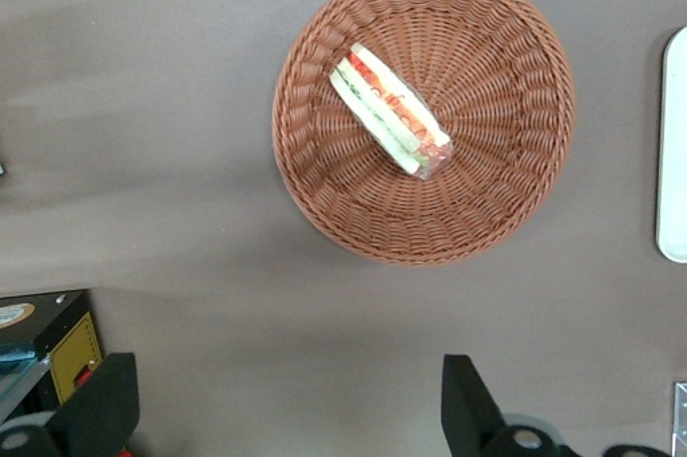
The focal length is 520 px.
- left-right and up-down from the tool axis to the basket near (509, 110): 20 centimetres to the right, 8 centimetres up.
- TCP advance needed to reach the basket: 39 centimetres.
